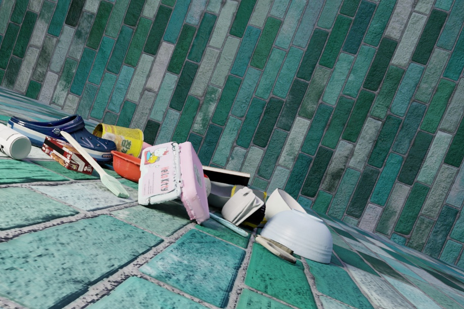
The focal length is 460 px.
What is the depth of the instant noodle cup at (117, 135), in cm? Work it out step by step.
Edges: (93, 130), (142, 145)
Physical size ≈ 13.1 cm
Apparent size = sqrt((142 - 93)^2 + (145 - 130)^2) = 51 px
Depth = focal length * physical size / apparent size = 460 * 13.1 / 51 = 118.2 cm
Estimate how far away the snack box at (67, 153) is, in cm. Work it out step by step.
Edges: (44, 140), (92, 172)
Physical size ≈ 11.3 cm
Apparent size = sqrt((92 - 44)^2 + (172 - 140)^2) = 58 px
Depth = focal length * physical size / apparent size = 460 * 11.3 / 58 = 89.6 cm
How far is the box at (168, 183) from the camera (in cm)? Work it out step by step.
Edges: (190, 142), (190, 219)
Physical size ≈ 14.3 cm
Apparent size = 219 - 142 = 77 px
Depth = focal length * physical size / apparent size = 460 * 14.3 / 77 = 85.4 cm
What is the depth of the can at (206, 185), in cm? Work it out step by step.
Edges: (172, 200), (205, 173)
Physical size ≈ 9.2 cm
Apparent size = sqrt((205 - 172)^2 + (200 - 173)^2) = 43 px
Depth = focal length * physical size / apparent size = 460 * 9.2 / 43 = 98.4 cm
